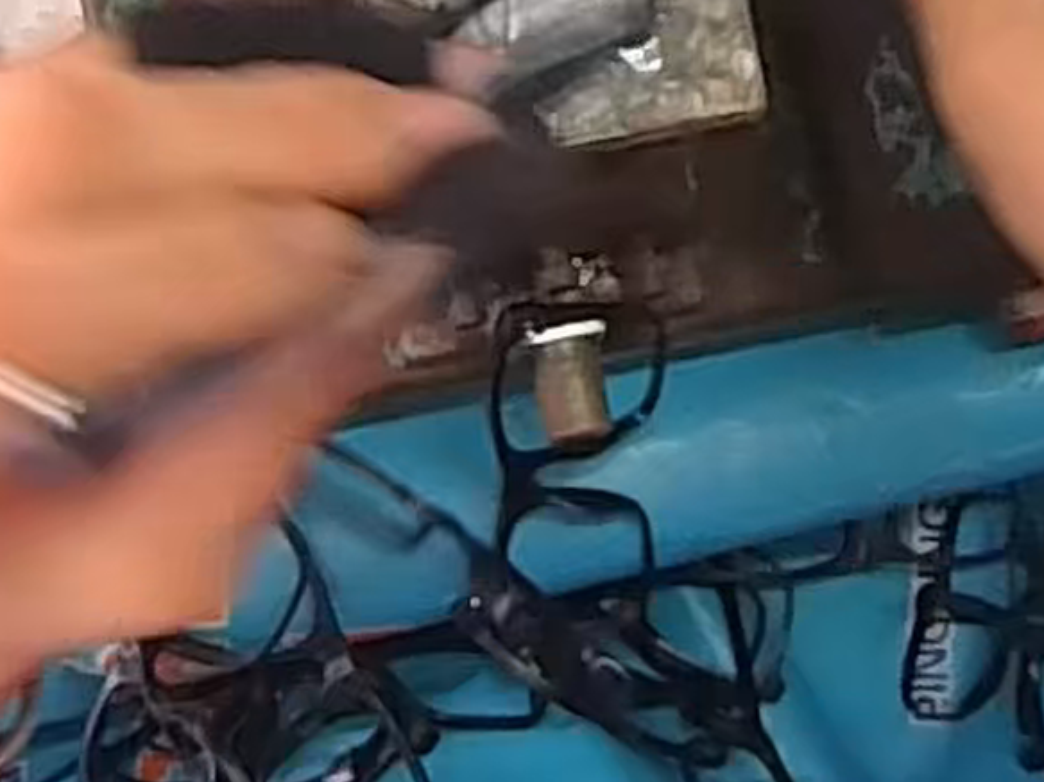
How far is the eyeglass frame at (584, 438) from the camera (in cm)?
41.7
